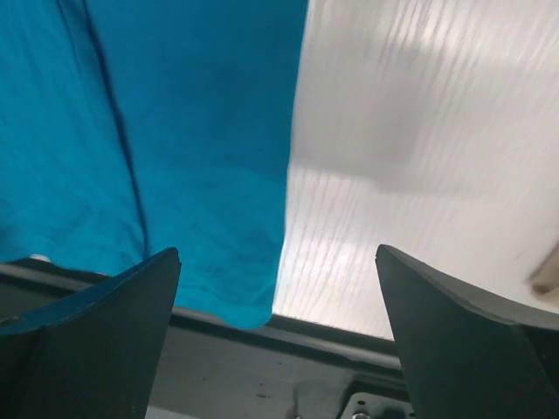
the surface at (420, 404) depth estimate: 4.1 in
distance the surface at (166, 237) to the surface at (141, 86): 3.6 in
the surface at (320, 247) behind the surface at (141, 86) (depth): 1.6 in
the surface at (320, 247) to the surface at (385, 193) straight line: 2.0 in
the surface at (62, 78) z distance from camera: 6.7 in
